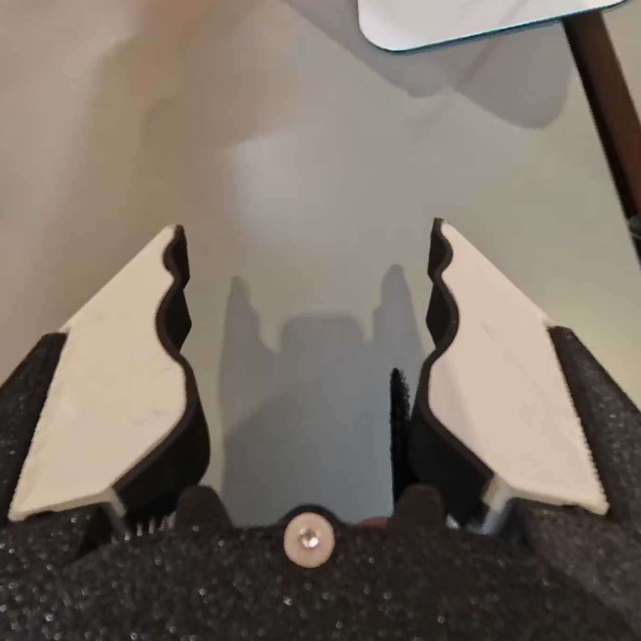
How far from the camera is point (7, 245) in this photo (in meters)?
0.32

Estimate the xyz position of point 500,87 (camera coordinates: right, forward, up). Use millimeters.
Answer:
(104, 237, 138)

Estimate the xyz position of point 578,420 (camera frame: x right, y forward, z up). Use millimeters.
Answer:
(42, 74, -15)

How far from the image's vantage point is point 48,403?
0.245 ft

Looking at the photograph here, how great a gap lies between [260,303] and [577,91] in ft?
0.71

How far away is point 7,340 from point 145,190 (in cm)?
14.7

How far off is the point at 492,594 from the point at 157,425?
0.05 m

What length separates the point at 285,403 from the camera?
9.94 inches

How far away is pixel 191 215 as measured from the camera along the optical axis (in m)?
0.28

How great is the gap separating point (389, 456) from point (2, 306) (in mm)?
293

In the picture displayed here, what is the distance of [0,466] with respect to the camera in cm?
6.6

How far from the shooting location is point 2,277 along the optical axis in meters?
0.32

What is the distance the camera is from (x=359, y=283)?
0.25 meters

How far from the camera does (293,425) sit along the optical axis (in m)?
0.25

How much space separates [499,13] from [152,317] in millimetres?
275

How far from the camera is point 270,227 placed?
0.873ft

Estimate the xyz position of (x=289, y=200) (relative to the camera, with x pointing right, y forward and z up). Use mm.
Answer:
(-21, 264, 78)
